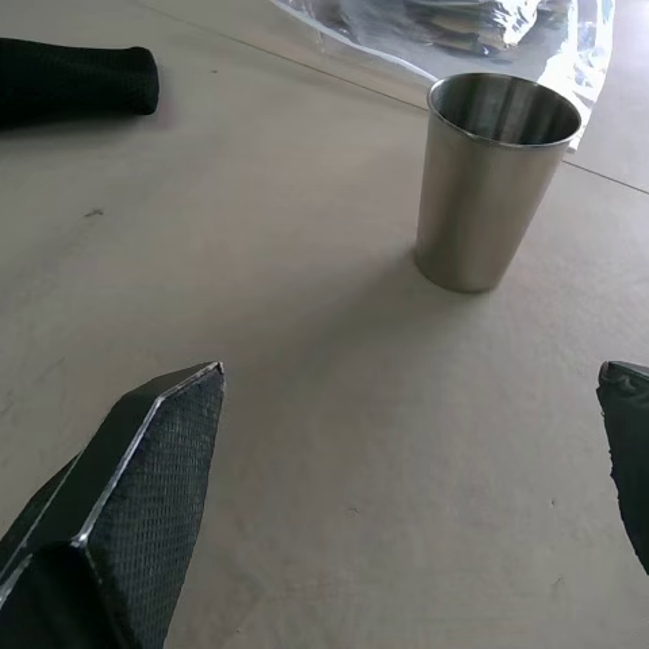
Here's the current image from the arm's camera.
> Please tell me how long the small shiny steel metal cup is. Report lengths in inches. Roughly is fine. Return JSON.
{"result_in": 4}
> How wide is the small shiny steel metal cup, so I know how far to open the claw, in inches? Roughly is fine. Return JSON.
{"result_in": 2}
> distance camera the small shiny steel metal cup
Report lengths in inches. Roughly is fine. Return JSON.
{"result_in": 8}
